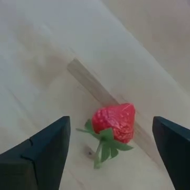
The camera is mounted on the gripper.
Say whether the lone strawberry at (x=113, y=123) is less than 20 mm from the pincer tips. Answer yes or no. Yes
